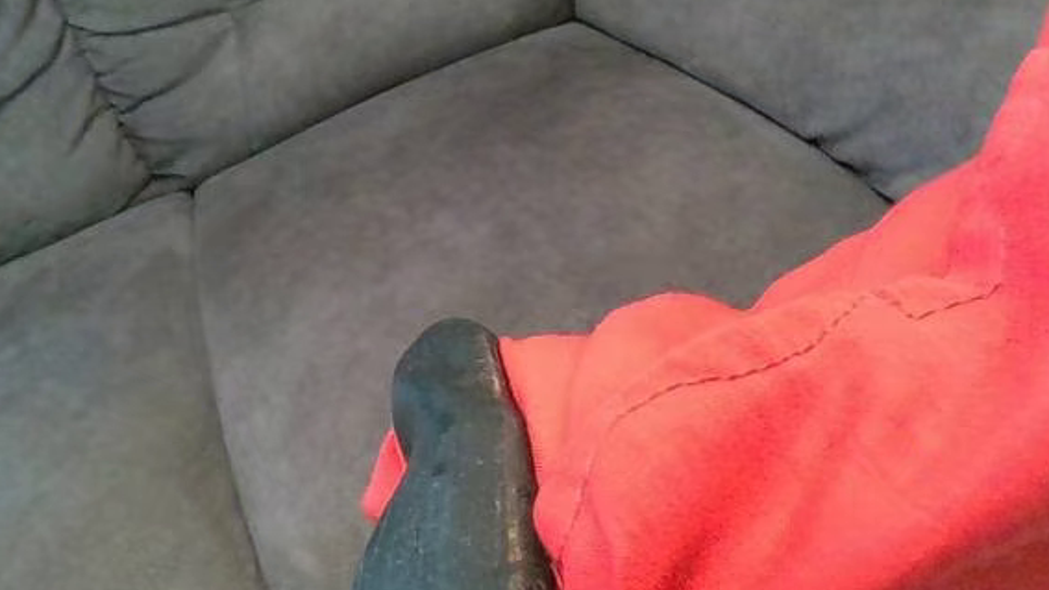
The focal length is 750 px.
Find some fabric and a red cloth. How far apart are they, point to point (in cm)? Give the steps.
Fabric: at (531, 185), depth ≈ 55.7 cm
Red cloth: at (814, 472), depth ≈ 5.5 cm
Offset in the image plane ≈ 12.4 cm
Depth offset = 55.7 − 5.5 = 50.2 cm
Total distance = √(offset in the image plane² + depth offset²) = √(12.4² + 50.2²) = 51.7 cm
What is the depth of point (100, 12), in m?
0.69
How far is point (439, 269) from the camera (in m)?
0.53
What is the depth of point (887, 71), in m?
0.47
